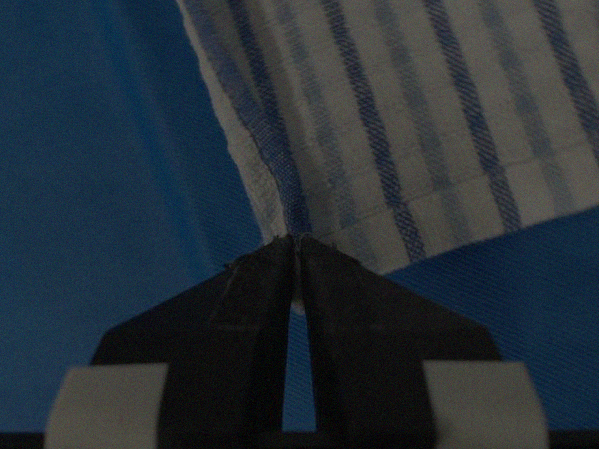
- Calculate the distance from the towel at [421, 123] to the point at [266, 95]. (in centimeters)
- around 4.8 cm
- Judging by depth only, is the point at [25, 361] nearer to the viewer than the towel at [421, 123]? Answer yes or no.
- no
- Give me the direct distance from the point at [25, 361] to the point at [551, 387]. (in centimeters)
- around 17.8 cm
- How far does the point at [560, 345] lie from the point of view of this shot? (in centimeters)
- around 17.2 cm
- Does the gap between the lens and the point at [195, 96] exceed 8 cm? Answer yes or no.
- yes
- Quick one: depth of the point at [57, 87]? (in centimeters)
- around 20.9 cm
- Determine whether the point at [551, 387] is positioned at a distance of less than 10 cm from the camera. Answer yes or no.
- no
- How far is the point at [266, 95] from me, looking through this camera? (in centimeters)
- around 18.5 cm
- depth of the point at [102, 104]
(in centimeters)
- around 20.3 cm
